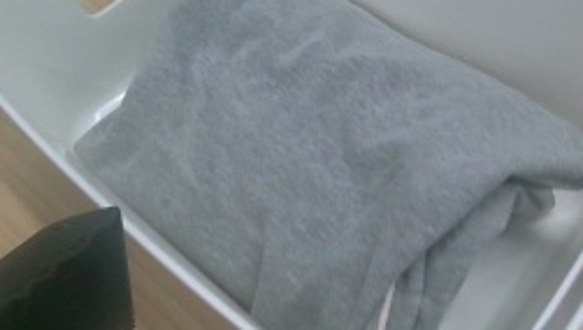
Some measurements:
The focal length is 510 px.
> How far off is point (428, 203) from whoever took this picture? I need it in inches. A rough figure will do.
7
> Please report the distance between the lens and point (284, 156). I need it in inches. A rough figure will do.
9
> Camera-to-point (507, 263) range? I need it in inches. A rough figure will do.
10
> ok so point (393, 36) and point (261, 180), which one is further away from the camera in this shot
point (393, 36)
